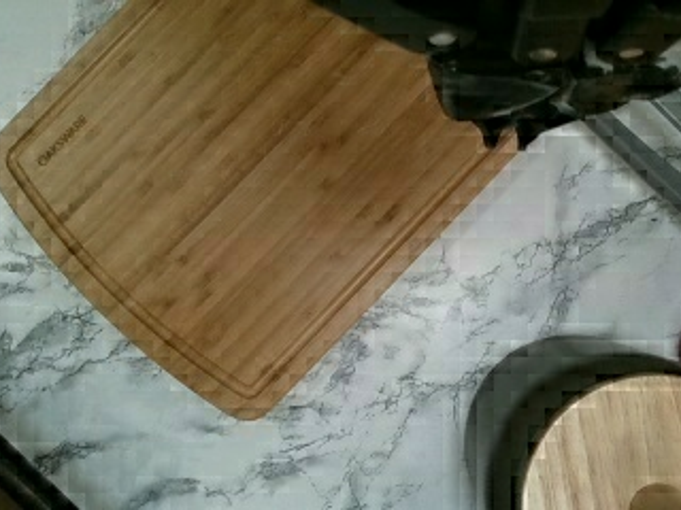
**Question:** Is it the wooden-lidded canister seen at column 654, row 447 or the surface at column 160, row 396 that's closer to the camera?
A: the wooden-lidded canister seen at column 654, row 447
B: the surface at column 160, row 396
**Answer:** A: the wooden-lidded canister seen at column 654, row 447

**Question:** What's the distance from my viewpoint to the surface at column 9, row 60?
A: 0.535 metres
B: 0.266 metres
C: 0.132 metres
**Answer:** A: 0.535 metres

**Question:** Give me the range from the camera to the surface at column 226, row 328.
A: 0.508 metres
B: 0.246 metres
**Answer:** A: 0.508 metres

